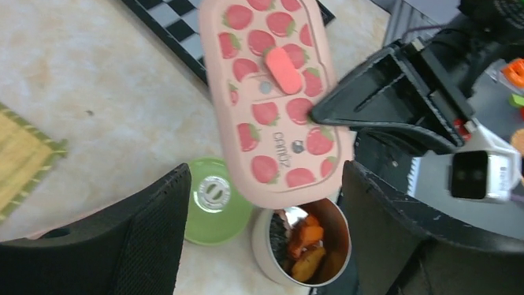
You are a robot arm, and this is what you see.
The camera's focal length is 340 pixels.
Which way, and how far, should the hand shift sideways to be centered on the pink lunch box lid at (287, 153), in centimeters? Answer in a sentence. Measured sideways from the fingers, the position of the pink lunch box lid at (287, 153) is 1.4 centimeters to the right.
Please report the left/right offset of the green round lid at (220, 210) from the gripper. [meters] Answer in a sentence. Seen from the wrist camera, the green round lid at (220, 210) is offset from the fingertips by 0.064 meters to the left.
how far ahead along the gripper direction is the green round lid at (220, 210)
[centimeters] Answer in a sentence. The fingertips would draw level with the green round lid at (220, 210) after a forward move of 12.1 centimeters.
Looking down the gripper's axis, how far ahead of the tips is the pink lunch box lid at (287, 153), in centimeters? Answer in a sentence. Along the tool axis, the pink lunch box lid at (287, 153) sits beyond the tool tip by 7.2 centimeters.
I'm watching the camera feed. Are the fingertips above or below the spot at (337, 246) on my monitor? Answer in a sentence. The fingertips appear above the spot at (337, 246) in the photo.
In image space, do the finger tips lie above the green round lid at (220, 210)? Yes.
